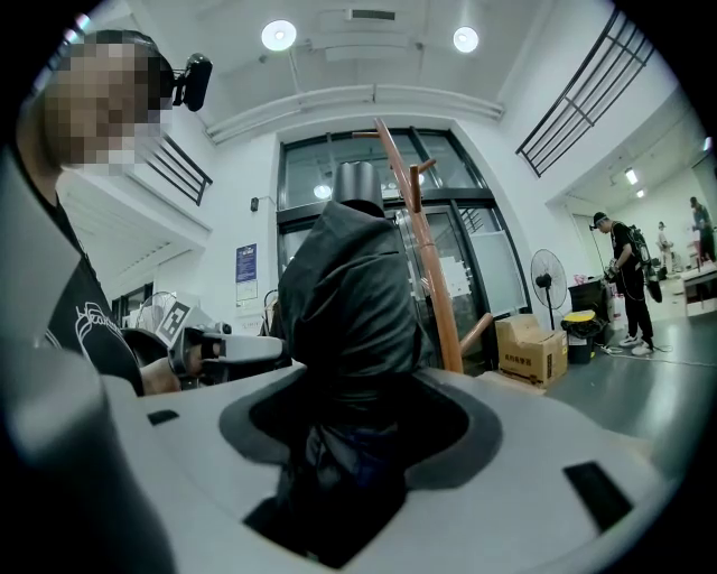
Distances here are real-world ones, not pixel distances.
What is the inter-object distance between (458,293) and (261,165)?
10.863 feet

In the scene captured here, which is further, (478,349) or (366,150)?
(366,150)

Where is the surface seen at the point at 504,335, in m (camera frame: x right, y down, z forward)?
(1.663, 0.582, 1.532)

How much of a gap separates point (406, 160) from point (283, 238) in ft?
7.897

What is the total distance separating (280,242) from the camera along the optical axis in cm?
210.5

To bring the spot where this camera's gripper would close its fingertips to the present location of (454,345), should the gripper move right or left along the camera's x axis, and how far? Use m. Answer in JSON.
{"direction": "right", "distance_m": 0.167}

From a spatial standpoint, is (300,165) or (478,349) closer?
(478,349)

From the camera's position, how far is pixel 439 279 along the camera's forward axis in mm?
286

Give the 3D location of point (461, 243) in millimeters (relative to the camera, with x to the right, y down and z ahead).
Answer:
(1397, -559, 2075)

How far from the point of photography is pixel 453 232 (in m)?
2.113

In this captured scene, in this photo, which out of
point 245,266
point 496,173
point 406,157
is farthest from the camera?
point 406,157

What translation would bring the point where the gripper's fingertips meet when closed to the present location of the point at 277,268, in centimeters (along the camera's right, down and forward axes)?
(-98.8, -25.1, 184.0)

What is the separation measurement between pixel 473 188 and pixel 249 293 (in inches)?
135.91

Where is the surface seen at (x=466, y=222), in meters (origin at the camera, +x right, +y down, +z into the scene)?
(1.637, -0.944, 2.231)

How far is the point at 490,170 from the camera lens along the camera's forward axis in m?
2.009

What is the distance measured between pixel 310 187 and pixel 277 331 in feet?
7.158

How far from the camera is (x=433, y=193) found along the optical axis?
6.996 feet

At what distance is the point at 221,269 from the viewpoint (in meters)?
1.730

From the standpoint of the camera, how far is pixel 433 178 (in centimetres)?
238.6

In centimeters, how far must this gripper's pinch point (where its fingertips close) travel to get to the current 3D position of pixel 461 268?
234.6

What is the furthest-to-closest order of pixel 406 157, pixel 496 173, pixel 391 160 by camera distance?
pixel 406 157
pixel 496 173
pixel 391 160

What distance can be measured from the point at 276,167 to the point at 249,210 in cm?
93.6

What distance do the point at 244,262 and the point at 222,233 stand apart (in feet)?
2.083

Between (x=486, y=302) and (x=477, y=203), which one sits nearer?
(x=486, y=302)

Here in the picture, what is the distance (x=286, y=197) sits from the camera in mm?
2347

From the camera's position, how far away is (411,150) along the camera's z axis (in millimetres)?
2543

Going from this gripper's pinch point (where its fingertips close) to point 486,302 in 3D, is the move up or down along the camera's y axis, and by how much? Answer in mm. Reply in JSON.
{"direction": "down", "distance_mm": 171}
